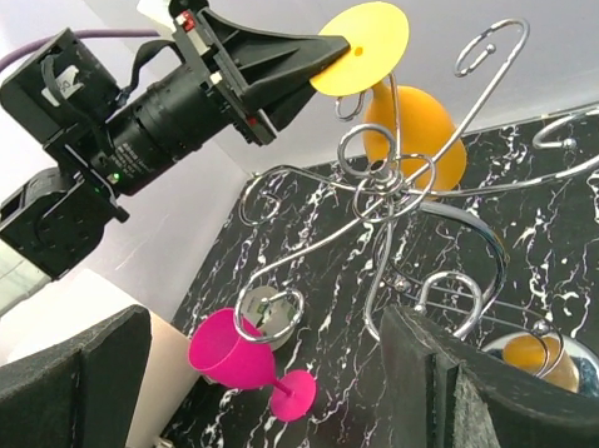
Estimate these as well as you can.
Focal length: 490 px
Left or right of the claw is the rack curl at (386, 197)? right
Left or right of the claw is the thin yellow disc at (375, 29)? right
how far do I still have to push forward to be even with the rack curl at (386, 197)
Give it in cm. 14
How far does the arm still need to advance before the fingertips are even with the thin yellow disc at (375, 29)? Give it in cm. 25
